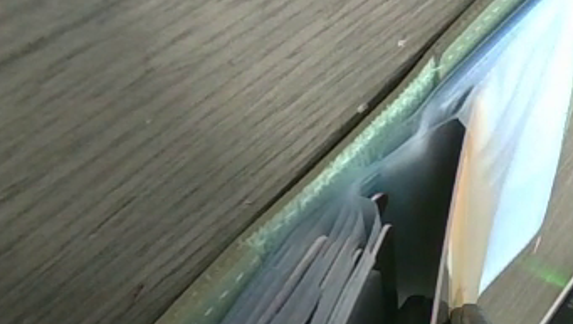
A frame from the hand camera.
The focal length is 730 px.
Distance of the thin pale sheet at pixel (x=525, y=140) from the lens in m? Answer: 0.171
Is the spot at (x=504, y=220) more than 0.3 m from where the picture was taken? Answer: no
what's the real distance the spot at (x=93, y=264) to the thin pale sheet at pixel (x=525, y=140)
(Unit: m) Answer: 0.119
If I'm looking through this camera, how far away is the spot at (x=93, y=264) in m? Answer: 0.083
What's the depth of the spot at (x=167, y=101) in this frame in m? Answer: 0.080
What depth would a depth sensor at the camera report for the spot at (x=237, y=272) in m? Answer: 0.099
